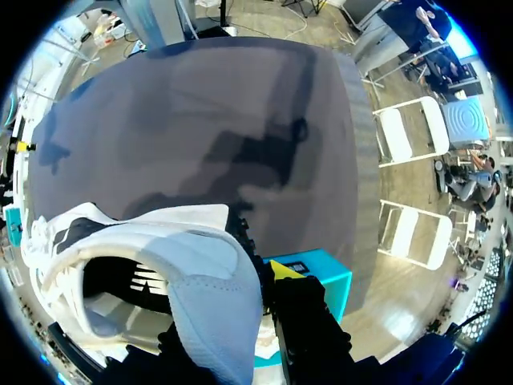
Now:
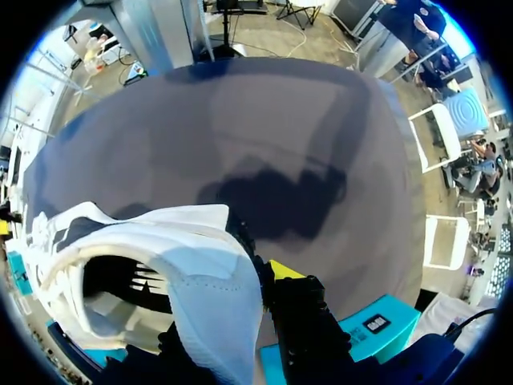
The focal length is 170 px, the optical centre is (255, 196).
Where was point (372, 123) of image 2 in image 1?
[308, 83]
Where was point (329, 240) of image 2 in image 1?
[241, 165]
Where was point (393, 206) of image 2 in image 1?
[323, 154]
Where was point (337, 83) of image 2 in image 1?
[278, 53]
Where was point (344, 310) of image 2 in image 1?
[262, 247]
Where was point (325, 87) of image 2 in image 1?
[264, 56]
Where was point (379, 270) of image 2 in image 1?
[305, 215]
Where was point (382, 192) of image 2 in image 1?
[309, 138]
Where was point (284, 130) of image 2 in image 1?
[217, 85]
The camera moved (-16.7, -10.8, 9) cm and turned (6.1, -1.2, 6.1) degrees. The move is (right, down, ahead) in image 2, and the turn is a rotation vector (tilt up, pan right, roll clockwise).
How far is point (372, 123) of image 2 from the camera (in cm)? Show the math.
Match in image 1: (308, 83)
Lens distortion: too large to triangulate
Depth by eye: about 32.2 cm
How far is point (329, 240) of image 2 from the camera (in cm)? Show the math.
Match in image 1: (241, 165)
Lens distortion: too large to triangulate
Depth by eye: about 29.0 cm
